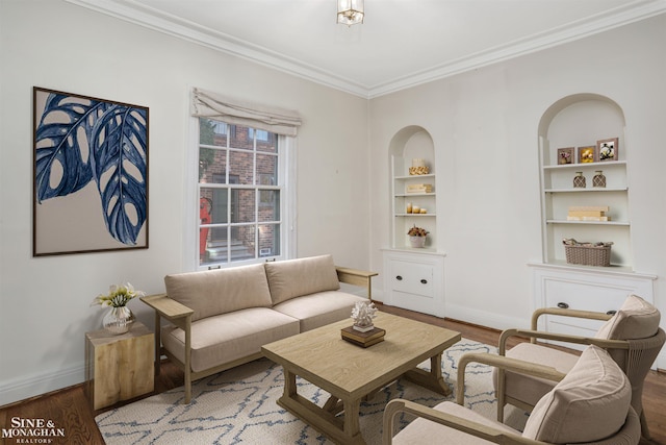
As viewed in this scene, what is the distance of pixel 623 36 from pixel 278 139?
10.8 ft

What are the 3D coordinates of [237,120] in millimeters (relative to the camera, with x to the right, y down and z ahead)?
(-937, -1003, 3443)

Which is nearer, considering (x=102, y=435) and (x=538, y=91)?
(x=102, y=435)

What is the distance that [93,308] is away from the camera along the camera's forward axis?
266cm

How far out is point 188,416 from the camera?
2191 mm

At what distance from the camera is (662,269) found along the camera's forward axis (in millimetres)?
2811

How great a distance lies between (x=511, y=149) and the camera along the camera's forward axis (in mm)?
3609

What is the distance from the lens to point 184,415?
220 centimetres

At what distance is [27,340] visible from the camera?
2.40m

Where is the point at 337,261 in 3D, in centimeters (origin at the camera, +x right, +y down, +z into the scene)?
(6, 49, 446)

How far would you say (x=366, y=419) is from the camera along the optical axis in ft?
7.04

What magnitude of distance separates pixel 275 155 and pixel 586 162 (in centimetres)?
310

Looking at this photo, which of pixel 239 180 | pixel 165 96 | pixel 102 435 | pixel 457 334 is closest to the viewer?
pixel 102 435

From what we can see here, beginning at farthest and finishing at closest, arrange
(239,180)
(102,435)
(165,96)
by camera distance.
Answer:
(239,180) > (165,96) > (102,435)

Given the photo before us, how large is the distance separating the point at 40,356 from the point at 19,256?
2.34 ft

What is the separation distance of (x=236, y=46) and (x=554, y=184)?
3.50m

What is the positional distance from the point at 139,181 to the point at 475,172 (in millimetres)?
3329

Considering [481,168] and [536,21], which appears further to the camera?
[481,168]

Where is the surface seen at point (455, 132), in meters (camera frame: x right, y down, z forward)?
(1.41, -1.03, 4.03)

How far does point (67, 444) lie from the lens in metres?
1.93

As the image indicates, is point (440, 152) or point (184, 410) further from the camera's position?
point (440, 152)

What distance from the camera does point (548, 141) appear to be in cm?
362

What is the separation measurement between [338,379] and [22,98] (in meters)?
2.76
